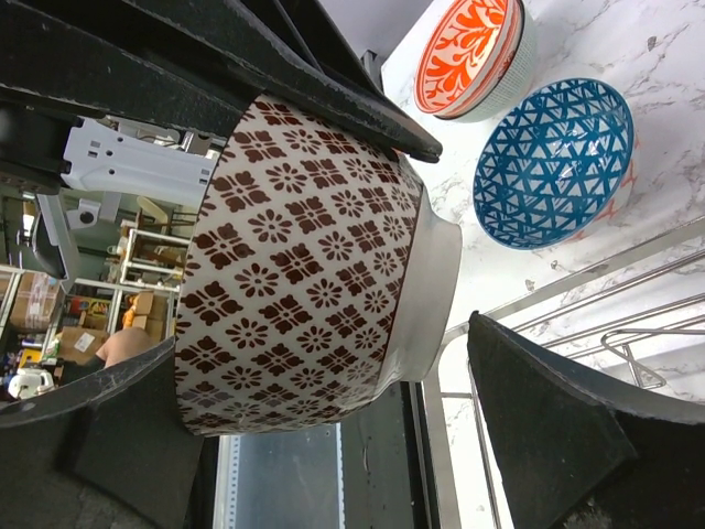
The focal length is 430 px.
Where does the brown flower-pattern bowl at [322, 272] sit laterally compared with the fingertips? (Unit: cm) Count right as positive.
Answer: -0.5
Does reaching the dish rack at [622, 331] mean moving the hand left or right?
Answer: right
how far do I still have to push forward to be even with the dish rack
(Unit: cm)
Answer: 6.5
depth from camera for the brown flower-pattern bowl
(Unit: cm)
Answer: 9.7
